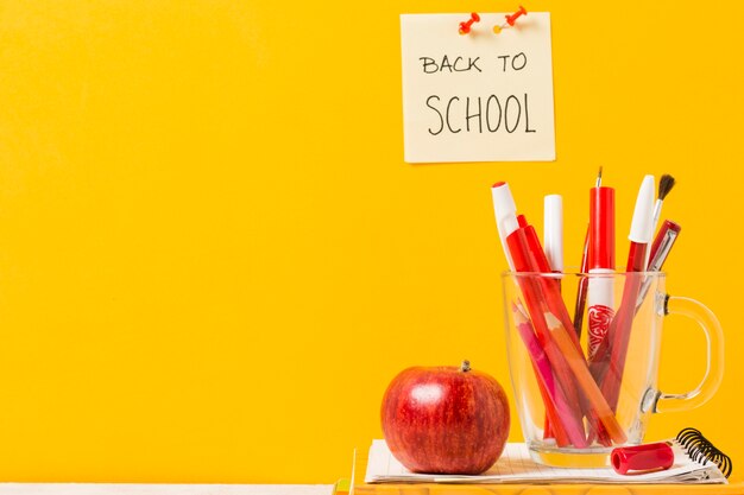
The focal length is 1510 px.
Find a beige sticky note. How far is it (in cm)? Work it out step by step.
Pixel: (477, 89)
Endpoints: (402, 59), (553, 118)
Size in pixels = √((553 − 402)² + (118 − 59)²) = 162 px
Physical size ≈ 9.1 cm
Distance from the camera = focal length × physical size / size in pixels = 1510 × 9.1 / 162 = 84.8 cm
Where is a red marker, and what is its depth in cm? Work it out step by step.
Pixel: (600, 266)
Endpoints: (591, 359), (603, 188)
Size in pixels = √((603 − 591)² + (359 − 188)²) = 171 px
Physical size ≈ 8.3 cm
Distance from the camera = focal length × physical size / size in pixels = 1510 × 8.3 / 171 = 73.3 cm
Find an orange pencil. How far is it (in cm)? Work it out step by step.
Pixel: (585, 379)
Endpoints: (547, 311), (622, 443)
Size in pixels = √((622 − 547)² + (443 − 311)²) = 152 px
Physical size ≈ 7.1 cm
Distance from the camera = focal length × physical size / size in pixels = 1510 × 7.1 / 152 = 70.5 cm
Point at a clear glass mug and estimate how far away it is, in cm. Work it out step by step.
Pixel: (596, 360)
Endpoints: (517, 412), (695, 300)
Size in pixels = √((695 − 517)² + (412 − 300)²) = 210 px
Physical size ≈ 10.0 cm
Distance from the camera = focal length × physical size / size in pixels = 1510 × 10.0 / 210 = 71.9 cm
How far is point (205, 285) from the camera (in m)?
0.850
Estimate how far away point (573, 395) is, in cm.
71.0
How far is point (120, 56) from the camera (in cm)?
85.2
